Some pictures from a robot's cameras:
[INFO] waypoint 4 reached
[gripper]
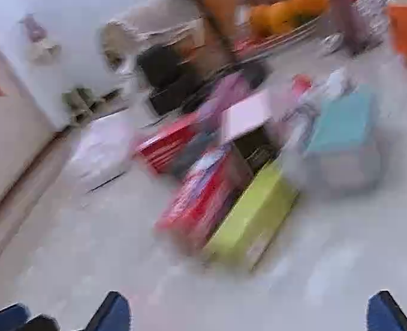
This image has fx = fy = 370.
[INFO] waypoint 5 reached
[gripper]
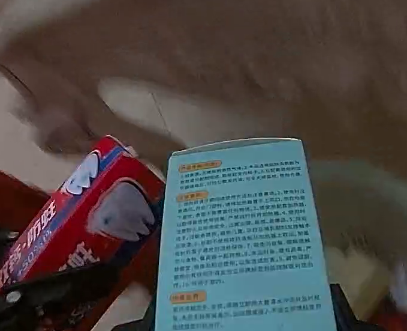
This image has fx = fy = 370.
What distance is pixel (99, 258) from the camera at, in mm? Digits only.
154
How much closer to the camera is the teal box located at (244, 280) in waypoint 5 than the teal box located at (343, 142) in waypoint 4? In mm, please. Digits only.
175
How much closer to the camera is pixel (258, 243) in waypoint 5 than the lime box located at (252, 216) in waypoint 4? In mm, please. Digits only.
183
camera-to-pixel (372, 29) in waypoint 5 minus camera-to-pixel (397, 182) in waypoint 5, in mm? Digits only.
-80
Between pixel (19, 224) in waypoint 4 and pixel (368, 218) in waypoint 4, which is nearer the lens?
pixel (368, 218) in waypoint 4
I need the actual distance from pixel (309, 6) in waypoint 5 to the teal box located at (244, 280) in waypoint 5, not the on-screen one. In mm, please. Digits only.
160
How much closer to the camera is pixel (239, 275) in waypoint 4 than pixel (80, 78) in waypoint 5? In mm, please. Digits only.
125
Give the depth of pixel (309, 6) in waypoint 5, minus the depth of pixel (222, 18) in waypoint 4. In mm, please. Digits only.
-611
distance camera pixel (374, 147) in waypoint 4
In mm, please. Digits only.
272
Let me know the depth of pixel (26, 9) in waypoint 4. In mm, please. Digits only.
3115
